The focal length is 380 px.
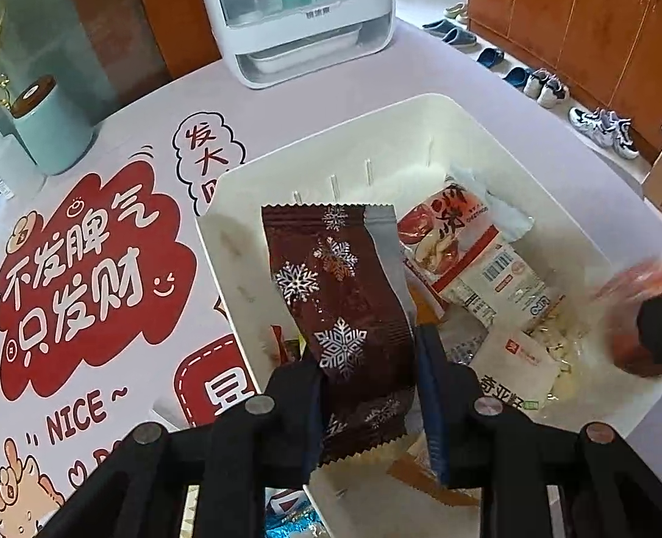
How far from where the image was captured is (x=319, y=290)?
0.101 metres

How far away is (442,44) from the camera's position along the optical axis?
1.586ft

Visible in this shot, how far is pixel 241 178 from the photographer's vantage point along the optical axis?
0.940 feet

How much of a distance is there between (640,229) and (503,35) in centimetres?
180.9

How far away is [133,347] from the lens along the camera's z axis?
1.020ft

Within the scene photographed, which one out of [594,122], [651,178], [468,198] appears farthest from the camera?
[594,122]

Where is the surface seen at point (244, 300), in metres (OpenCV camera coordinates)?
(-0.063, 0.023, 0.270)

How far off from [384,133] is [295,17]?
21.3cm

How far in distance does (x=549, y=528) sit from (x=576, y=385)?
0.771 ft

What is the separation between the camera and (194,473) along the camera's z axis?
0.071 m

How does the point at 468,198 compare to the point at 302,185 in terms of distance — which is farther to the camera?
the point at 302,185

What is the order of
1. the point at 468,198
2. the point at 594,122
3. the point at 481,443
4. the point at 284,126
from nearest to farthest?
the point at 481,443
the point at 468,198
the point at 284,126
the point at 594,122

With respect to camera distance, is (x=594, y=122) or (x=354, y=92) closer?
(x=354, y=92)

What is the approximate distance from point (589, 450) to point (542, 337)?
0.207 meters

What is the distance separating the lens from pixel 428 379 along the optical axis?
9.1 centimetres

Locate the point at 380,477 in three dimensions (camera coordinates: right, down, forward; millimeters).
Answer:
(31, 148, 236)

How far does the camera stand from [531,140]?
1.217 ft

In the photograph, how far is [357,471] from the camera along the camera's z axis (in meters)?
0.239

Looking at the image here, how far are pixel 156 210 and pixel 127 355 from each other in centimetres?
16.5

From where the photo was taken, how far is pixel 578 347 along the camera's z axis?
0.768 feet

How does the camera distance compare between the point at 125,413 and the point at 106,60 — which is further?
the point at 106,60

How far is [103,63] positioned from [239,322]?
55.6cm

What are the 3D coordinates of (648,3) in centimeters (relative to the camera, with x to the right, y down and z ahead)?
(117.3, -98.5, 74.1)
